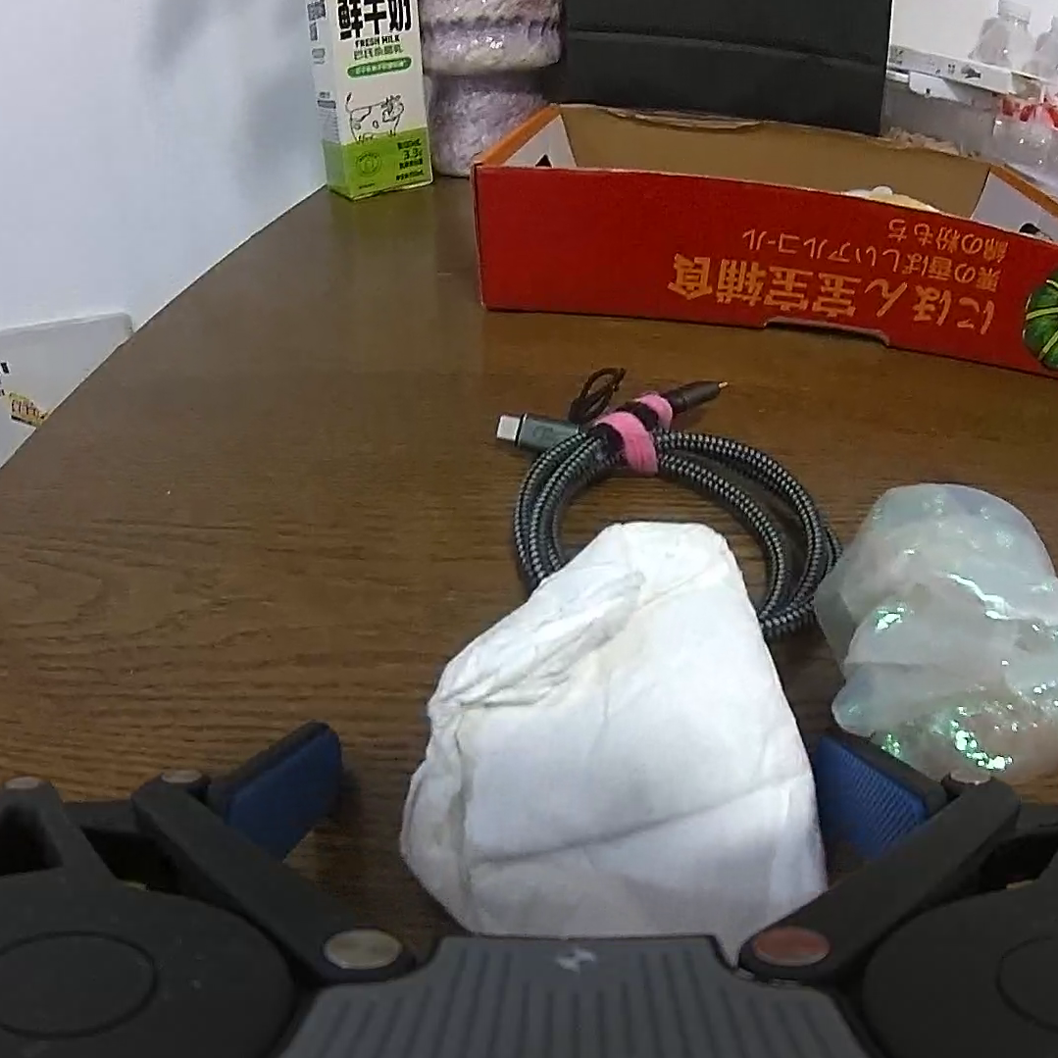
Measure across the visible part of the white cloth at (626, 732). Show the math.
Physical size ~ 7.6 cm
Edges: (430, 716), (803, 747)
Apparent size = sqrt((803 - 430)**2 + (747 - 716)**2) = 374 px
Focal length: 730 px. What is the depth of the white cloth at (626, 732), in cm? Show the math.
Distance from the camera = focal length * physical size / apparent size = 730 * 7.6 / 374 = 14.8 cm
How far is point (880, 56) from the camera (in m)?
0.440
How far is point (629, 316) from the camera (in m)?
0.325
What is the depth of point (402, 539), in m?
0.212
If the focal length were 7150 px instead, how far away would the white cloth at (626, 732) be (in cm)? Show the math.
Distance from the camera = focal length * physical size / apparent size = 7150 * 7.6 / 374 = 145.3 cm
